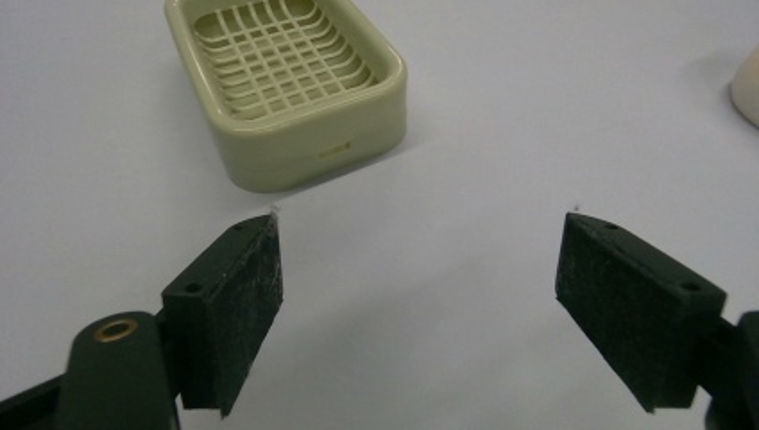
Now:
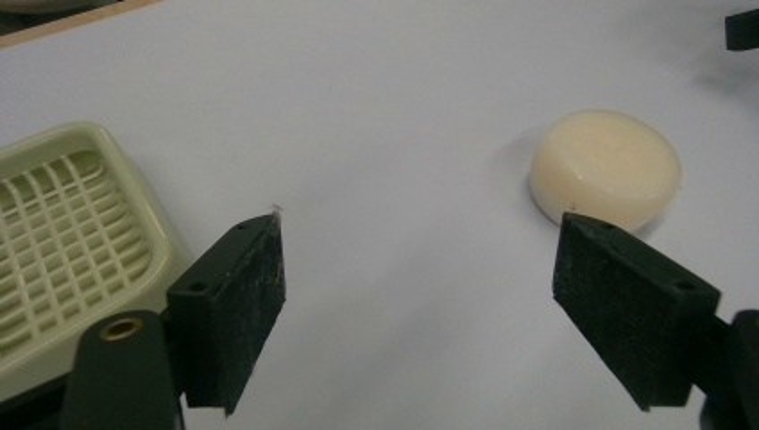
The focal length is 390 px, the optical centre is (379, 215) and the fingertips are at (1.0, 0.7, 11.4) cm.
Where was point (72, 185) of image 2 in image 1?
[284, 22]
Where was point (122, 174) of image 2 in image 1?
[350, 14]
